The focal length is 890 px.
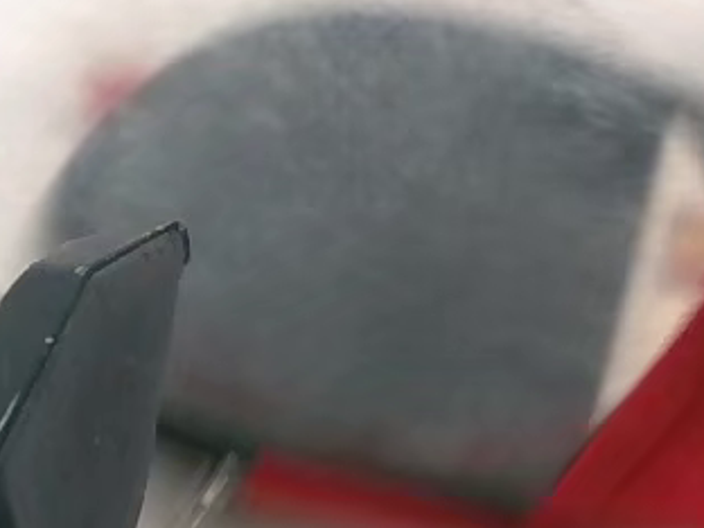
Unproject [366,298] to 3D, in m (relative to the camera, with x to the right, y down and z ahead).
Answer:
(0.004, 0.008, 0.221)

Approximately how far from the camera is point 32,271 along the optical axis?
0.262 ft

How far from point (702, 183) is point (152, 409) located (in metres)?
0.195

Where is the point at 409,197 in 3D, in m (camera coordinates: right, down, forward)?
(0.016, -0.019, 0.247)

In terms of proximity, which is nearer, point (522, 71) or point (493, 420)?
point (493, 420)

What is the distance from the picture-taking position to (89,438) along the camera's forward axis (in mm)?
76

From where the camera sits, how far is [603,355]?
204mm

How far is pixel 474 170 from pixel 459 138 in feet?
0.052

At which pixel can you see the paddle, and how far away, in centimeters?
[366,242], 23.5 centimeters

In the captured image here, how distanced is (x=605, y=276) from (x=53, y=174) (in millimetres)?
163

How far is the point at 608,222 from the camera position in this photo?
0.238 meters

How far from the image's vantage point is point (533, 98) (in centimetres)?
27.9

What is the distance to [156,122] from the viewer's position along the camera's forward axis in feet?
0.933

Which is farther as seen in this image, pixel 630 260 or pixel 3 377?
pixel 630 260

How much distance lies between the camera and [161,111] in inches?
11.37

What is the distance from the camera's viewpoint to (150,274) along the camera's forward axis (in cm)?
9.3

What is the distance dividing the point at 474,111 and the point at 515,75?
0.025 metres

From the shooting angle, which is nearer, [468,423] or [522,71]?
[468,423]
